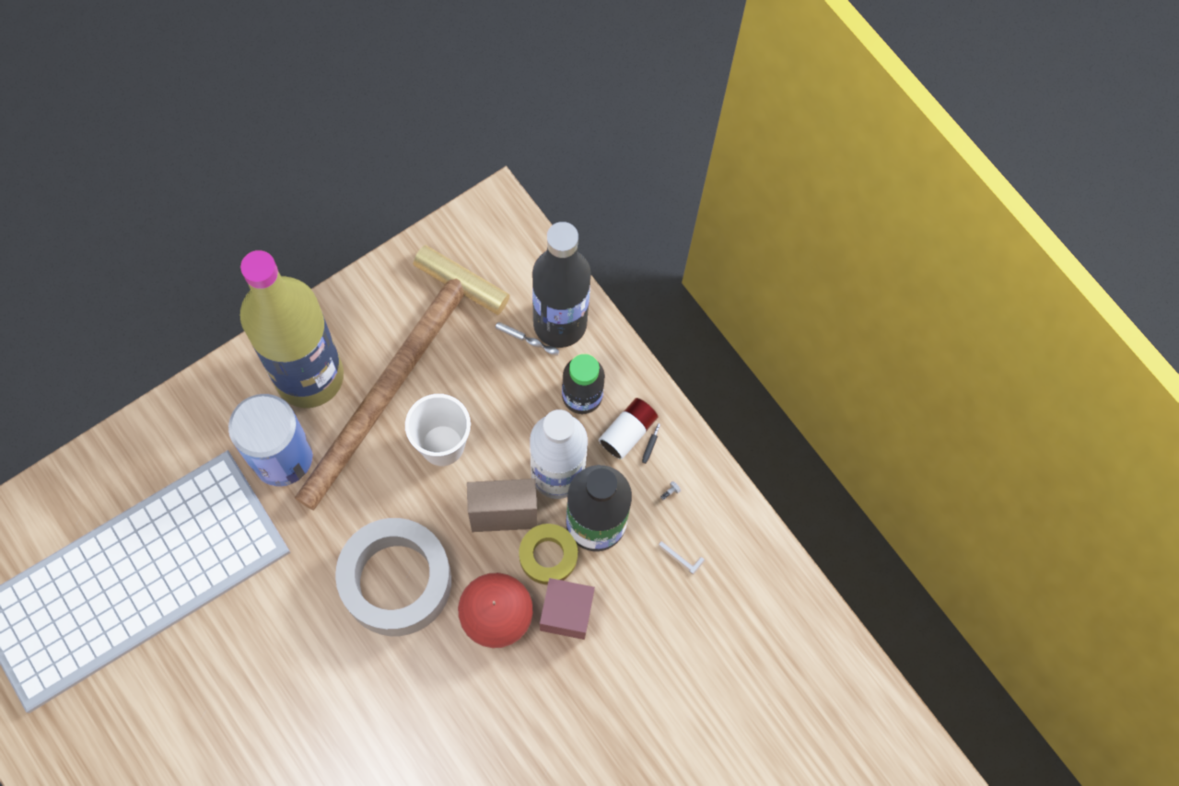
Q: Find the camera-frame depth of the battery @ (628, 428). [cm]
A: 157 cm
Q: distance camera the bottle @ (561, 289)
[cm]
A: 149 cm
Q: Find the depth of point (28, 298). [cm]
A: 256 cm
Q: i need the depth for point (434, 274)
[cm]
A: 163 cm
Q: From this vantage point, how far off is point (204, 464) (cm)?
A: 157 cm
